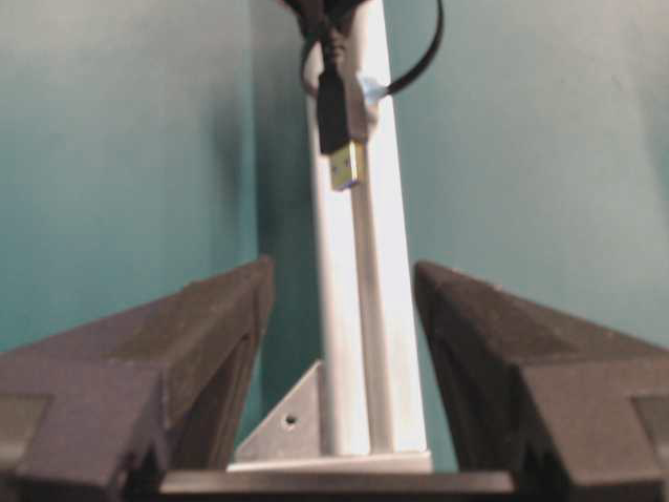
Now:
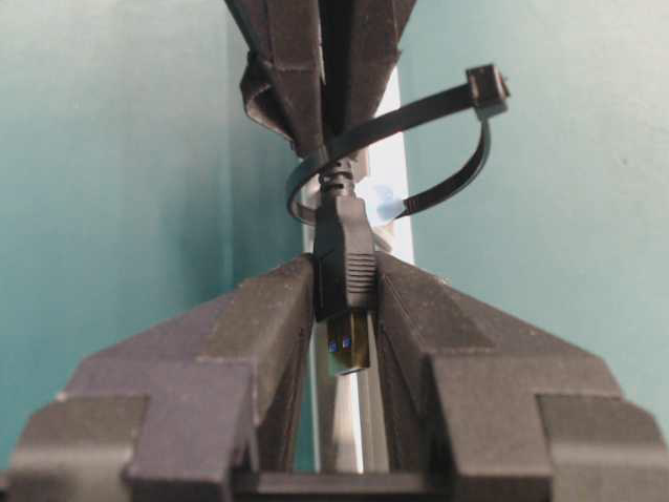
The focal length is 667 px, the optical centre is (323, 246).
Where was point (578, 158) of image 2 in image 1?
[526, 78]
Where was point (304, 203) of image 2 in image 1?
[311, 81]
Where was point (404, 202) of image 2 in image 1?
[386, 87]
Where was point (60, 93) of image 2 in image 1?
[117, 23]
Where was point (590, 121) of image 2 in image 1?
[537, 50]
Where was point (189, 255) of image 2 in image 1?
[219, 144]
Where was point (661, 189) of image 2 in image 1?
[592, 102]
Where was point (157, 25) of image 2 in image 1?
out of view
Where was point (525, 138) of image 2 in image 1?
[485, 62]
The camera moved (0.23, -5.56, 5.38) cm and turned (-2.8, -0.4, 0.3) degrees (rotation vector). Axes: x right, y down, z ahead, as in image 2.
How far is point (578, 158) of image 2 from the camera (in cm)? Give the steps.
Same point in image 1: (526, 78)
Lens distortion: small
Without the rotation = (526, 78) rotated by (2.8, 0.4, -0.3) degrees = (533, 41)
Disparity in y = 41 − 158 = -117 px
Pixels from centre = 41 − 246 = -205 px
Depth = (focal length × move down − pixels from centre × move ahead) ÷ disparity = (667 × (-5.56) − (-205) × 5.38) ÷ (-117) = (-3708.52 − (-1102.9)) ÷ (-117) = -2605.62 ÷ (-117) = 22.3 cm
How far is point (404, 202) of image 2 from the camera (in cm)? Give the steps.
Same point in image 1: (386, 87)
Lens distortion: small
Without the rotation = (386, 87) rotated by (2.8, 0.4, -0.3) degrees = (391, 52)
Disparity in y = 52 − 202 = -150 px
Pixels from centre = 52 − 246 = -194 px
Depth = (focal length × move down − pixels from centre × move ahead) ÷ disparity = (667 × (-5.56) − (-194) × 5.38) ÷ (-150) = (-3708.52 − (-1043.72)) ÷ (-150) = -2664.8 ÷ (-150) = 17.8 cm
